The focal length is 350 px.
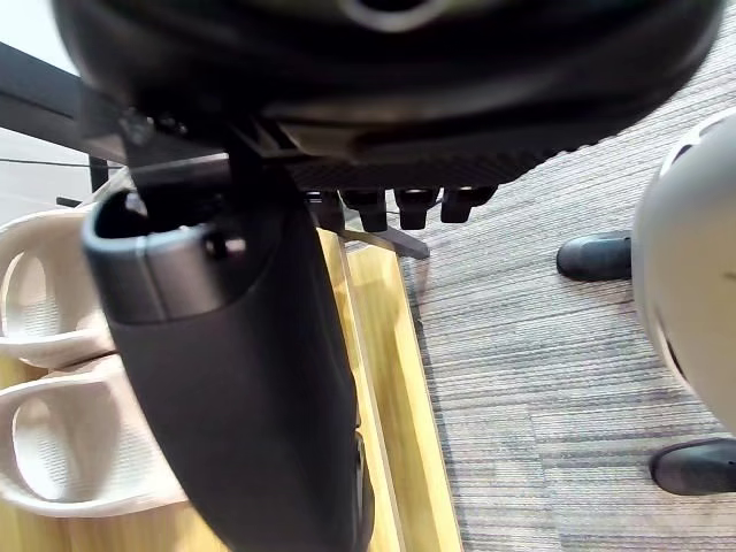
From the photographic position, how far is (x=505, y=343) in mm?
548

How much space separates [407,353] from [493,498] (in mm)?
274

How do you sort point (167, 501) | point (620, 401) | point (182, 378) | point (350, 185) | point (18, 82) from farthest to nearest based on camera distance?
point (620, 401) → point (167, 501) → point (18, 82) → point (350, 185) → point (182, 378)

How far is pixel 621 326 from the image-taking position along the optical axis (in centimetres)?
48.8

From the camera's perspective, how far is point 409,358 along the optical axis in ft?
1.68

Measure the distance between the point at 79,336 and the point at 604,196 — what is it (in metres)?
0.60

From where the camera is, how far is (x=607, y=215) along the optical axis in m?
0.50

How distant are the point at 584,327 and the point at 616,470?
7.97 inches

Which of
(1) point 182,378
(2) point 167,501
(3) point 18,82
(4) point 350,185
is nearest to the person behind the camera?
(1) point 182,378

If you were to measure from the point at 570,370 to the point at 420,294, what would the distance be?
25.5 cm

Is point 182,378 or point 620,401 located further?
point 620,401

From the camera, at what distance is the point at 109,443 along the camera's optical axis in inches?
7.32

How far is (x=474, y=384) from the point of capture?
1.847 feet

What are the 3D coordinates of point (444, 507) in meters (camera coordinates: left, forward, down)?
(-0.093, 0.482, 0.319)

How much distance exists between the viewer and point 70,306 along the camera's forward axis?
0.20 meters

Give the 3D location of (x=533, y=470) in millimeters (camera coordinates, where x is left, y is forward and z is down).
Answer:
(-235, 523, 289)

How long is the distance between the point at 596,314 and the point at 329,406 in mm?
549

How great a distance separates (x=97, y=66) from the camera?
39mm

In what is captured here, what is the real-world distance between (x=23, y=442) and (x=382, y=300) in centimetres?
40.1

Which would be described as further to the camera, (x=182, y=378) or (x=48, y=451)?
(x=48, y=451)

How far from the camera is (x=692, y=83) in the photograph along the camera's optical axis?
0.46 metres

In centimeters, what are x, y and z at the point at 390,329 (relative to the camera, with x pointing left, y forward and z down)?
(-1.9, 51.7, 7.4)

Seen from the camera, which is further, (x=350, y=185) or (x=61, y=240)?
(x=61, y=240)
